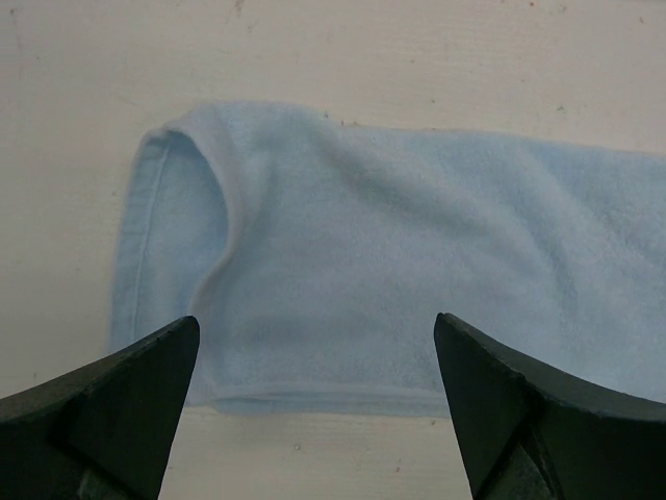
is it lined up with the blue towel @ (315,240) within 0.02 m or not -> No.
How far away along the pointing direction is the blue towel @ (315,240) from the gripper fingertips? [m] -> 0.09 m.
